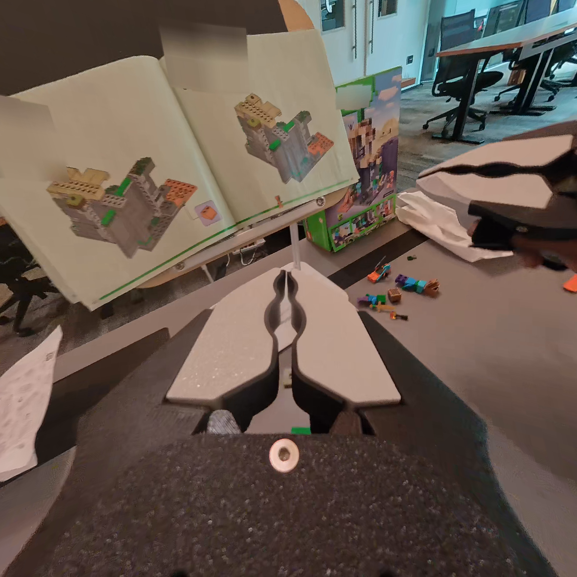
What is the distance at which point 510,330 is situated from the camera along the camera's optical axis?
320mm

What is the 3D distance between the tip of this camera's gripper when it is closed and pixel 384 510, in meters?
0.114

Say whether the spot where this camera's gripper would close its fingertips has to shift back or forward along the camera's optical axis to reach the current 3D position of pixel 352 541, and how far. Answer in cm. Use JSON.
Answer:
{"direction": "back", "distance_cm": 10.5}

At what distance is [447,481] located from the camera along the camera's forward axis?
0.046m

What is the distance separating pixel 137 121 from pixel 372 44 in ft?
19.326

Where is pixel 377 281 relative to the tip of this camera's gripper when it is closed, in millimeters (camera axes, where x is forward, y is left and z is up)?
(285, -159, 3)

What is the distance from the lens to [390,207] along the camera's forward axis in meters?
0.536

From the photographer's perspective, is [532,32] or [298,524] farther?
[532,32]

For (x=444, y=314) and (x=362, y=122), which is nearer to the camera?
(x=444, y=314)

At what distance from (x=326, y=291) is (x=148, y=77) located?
0.276 metres

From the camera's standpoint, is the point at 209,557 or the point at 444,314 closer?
the point at 209,557

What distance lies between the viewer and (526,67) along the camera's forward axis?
272.5 centimetres

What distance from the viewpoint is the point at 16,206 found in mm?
220

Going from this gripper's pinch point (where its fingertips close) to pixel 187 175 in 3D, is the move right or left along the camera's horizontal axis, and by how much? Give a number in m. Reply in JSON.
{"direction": "left", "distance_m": 0.101}

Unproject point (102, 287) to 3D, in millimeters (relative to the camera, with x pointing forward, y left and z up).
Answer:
(246, 189, 1)

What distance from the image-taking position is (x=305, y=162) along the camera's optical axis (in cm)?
29.7

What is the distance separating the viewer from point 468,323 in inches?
13.34

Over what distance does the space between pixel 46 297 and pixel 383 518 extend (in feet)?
9.052

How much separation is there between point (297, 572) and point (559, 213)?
22.5 cm

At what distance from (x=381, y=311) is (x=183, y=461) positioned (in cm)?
37.3

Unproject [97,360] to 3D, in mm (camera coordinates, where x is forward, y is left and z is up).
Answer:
(421, 332, -125)

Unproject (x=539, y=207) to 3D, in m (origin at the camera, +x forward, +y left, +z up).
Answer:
(0.159, -0.165, 0.053)

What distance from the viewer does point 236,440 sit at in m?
0.051

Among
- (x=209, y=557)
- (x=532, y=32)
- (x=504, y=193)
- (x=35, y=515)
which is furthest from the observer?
(x=532, y=32)

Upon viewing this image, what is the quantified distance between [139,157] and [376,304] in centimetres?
35.7

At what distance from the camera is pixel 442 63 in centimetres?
258.4

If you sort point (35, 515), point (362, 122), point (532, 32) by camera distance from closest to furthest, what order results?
point (35, 515)
point (362, 122)
point (532, 32)
